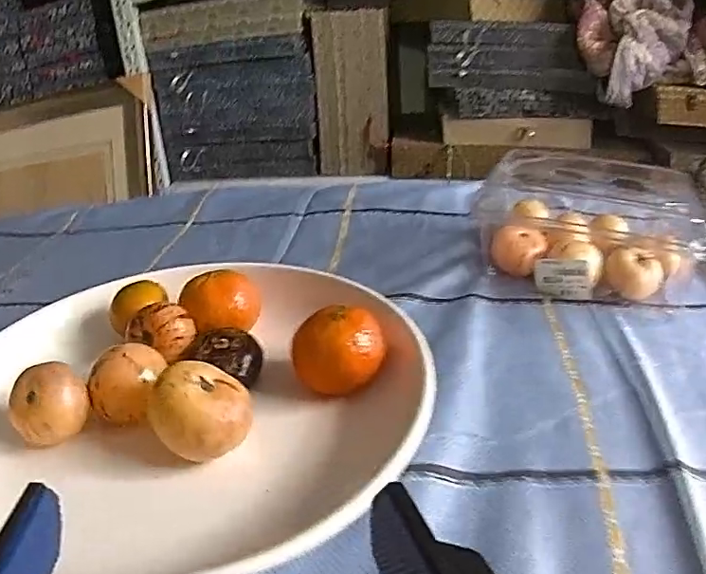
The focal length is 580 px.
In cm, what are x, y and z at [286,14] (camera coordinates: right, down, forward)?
(-12.2, -62.4, 122.9)

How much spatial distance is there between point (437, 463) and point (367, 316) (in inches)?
3.14

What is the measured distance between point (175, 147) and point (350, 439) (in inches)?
49.94

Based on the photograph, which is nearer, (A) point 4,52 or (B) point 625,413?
(B) point 625,413

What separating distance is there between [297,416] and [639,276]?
0.26m

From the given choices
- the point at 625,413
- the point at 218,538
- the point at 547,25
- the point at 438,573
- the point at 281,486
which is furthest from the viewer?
the point at 547,25

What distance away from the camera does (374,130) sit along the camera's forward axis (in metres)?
1.34

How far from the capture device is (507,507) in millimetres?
230

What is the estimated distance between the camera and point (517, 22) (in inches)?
46.20

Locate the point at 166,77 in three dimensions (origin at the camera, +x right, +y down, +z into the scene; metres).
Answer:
(-0.426, -0.517, 1.297)

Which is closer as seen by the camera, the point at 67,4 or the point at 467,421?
the point at 467,421

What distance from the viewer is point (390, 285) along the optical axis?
416 millimetres

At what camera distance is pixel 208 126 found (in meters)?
1.35

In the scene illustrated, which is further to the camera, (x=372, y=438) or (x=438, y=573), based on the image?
(x=372, y=438)

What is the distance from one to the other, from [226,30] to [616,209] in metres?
1.12

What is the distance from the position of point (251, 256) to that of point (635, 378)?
0.31 m

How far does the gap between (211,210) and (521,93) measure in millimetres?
902

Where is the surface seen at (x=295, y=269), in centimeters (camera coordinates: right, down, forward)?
(-3.6, -1.1, 36.2)

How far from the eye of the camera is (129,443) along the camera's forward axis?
0.26m

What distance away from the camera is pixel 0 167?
1.29 metres

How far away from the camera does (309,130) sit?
4.406ft

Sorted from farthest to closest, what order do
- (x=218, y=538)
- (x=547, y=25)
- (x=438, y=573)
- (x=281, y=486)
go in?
(x=547, y=25) → (x=281, y=486) → (x=218, y=538) → (x=438, y=573)

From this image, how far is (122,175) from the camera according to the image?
127.9cm
